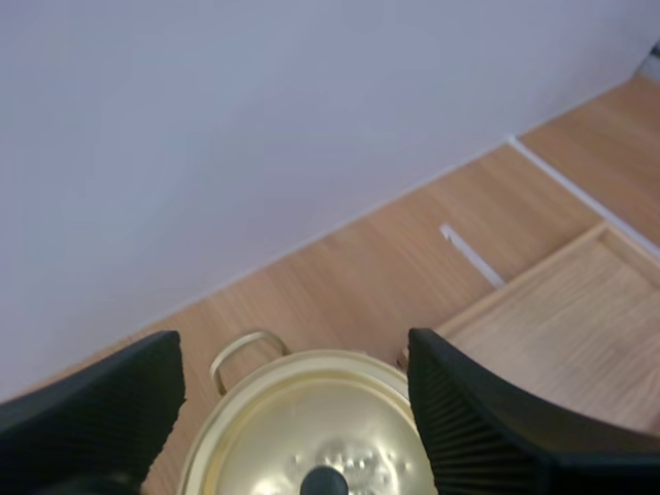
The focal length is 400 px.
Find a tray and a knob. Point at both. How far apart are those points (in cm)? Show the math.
Tray: at (557, 330), depth ~ 35.6 cm
Knob: at (322, 481), depth ~ 21.1 cm
Difference in the image plane ~ 21.0 cm
Depth difference = 35.6 - 21.1 = 14.5 cm
Total distance = sqrt(difference in the image plane**2 + depth difference**2) = sqrt(21.0**2 + 14.5**2) = 25.5 cm
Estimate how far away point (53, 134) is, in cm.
19.6
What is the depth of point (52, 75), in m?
0.177
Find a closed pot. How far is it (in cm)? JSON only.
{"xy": [269, 434], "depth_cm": 25.3}
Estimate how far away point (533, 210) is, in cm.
44.3
